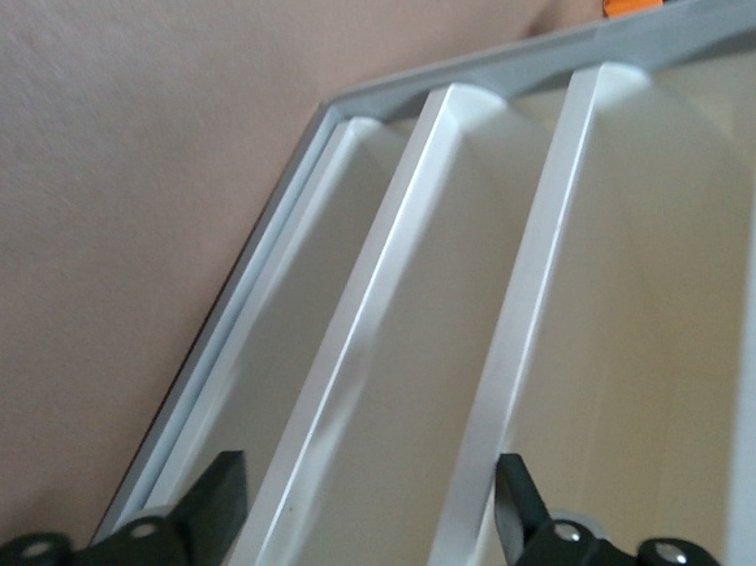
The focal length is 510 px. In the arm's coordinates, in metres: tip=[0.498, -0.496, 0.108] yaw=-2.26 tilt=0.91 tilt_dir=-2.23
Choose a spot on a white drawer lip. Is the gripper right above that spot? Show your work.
White drawer lip: pixel (737, 17)
Spot straight below the gripper: (369, 487)
Error right in the image ≈ 0.091 m
Error up in the image ≈ 0.154 m
Image right, in the arm's axes = (cos(yaw), sin(yaw)) = (cos(-2.26), sin(-2.26)) = (-0.636, -0.772)
Image up, in the arm's axes = (-sin(yaw), cos(yaw)) = (0.772, -0.636)
Move = error right × image right + error up × image up = 0.091 × (-0.636, -0.772) + 0.154 × (0.772, -0.636) = (0.061, -0.168) m
Goal = tip + move = (0.498, -0.496) + (0.061, -0.168) = (0.559, -0.664) m
Length of the move = √(0.061² + (-0.168)²) = 0.179 m
Lined up (within 0.02 m)? 0.179 ≥ 0.02, so no
